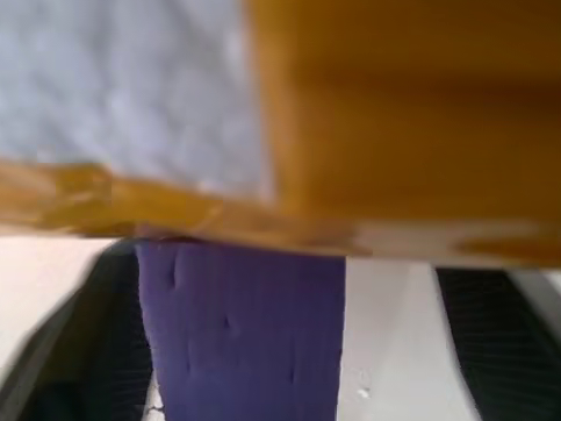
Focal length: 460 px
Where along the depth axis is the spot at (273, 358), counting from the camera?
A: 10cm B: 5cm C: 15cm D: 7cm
D
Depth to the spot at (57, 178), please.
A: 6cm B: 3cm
A
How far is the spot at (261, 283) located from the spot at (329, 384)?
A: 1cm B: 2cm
B
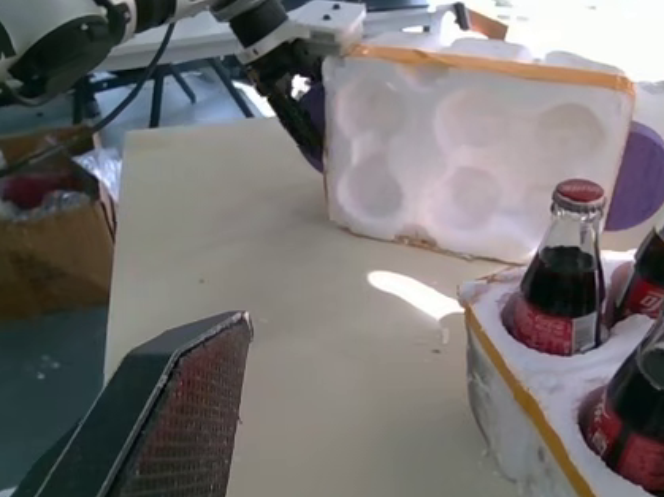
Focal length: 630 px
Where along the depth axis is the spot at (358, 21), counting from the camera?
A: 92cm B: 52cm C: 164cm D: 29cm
B
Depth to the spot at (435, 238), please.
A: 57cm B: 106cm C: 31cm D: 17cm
A
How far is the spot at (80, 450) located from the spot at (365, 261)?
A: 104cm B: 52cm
B
